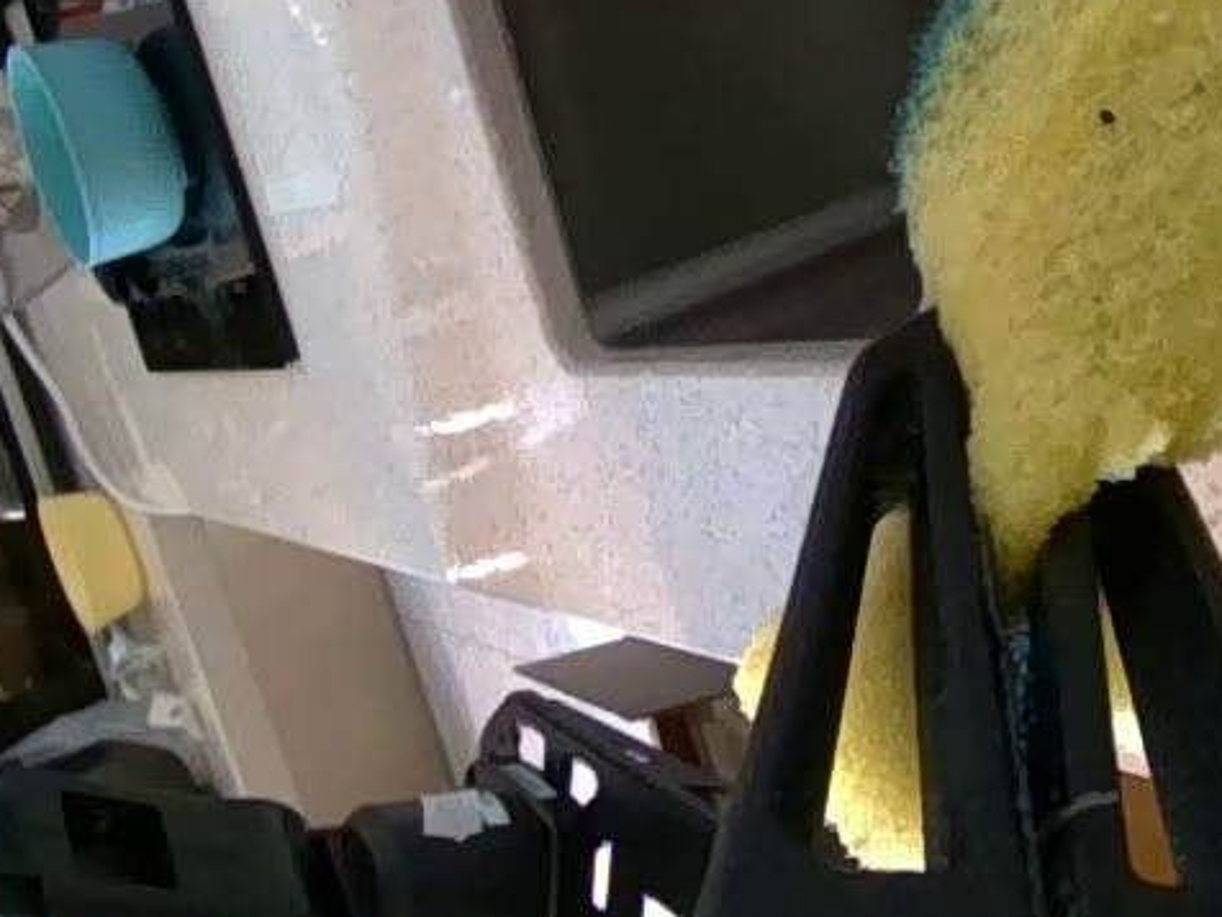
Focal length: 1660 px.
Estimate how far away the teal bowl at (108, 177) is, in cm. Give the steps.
True size ≈ 10.9 cm
Opposite edges: (72, 41), (129, 255)
Apparent size = sqrt((129 - 72)^2 + (255 - 41)^2) = 221 px
Depth = focal length * true size / apparent size = 1660 * 10.9 / 221 = 81.9 cm
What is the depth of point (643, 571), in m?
0.579
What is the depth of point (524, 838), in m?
0.721
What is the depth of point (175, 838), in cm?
62.3
